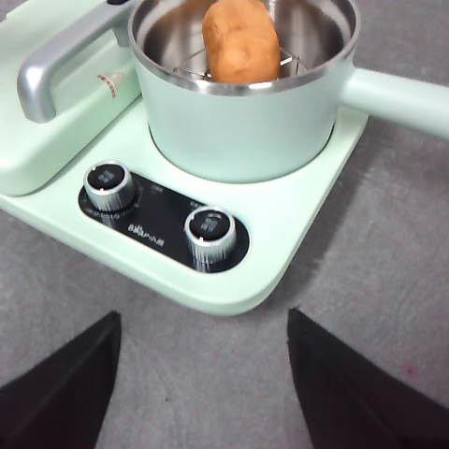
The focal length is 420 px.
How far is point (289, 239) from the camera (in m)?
0.286
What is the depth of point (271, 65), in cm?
29.2
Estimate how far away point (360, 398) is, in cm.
7.6
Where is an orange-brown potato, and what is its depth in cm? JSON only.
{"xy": [241, 38], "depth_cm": 28.7}
